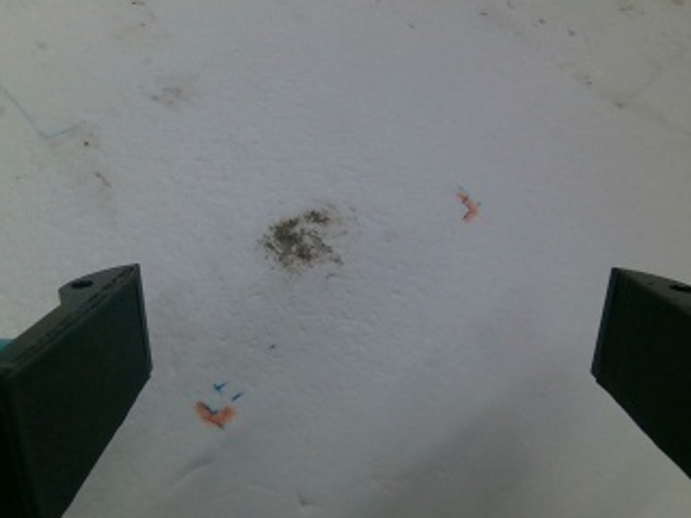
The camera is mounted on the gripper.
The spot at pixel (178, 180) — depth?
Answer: 5.6in.
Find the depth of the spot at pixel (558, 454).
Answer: 4.7in.
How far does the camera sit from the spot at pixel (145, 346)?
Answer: 3.7in.
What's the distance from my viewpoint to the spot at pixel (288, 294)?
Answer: 5.1in.
